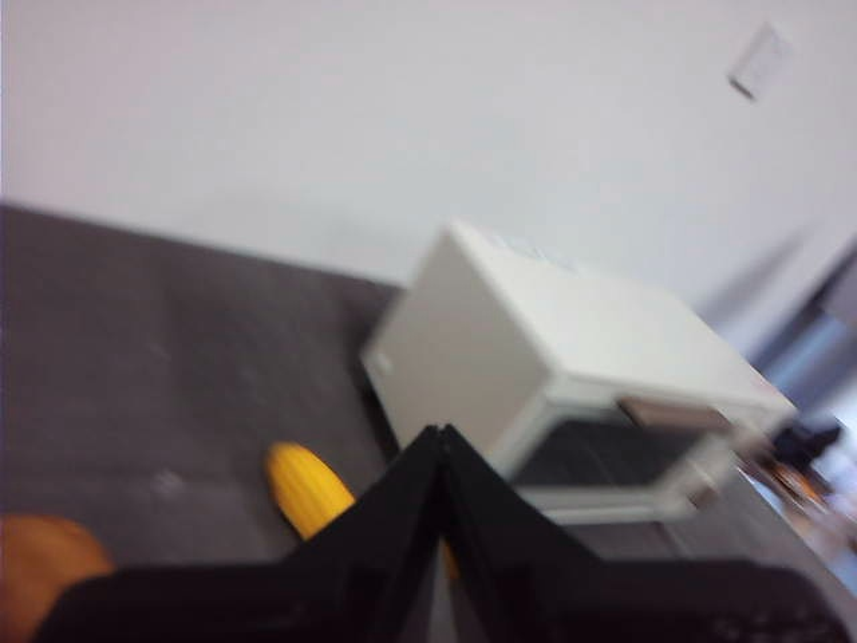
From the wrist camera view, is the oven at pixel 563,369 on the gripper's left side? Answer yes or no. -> no
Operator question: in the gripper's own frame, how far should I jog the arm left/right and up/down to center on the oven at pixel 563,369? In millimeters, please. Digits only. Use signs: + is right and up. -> (84, -105)
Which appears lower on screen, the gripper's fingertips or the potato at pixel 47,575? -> the potato at pixel 47,575
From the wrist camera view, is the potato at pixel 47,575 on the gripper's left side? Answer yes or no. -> yes
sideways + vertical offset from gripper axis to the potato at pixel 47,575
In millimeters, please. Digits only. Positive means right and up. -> (-196, -154)
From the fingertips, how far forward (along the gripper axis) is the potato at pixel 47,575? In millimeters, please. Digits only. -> 135
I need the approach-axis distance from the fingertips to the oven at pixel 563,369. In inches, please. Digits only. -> 10.8
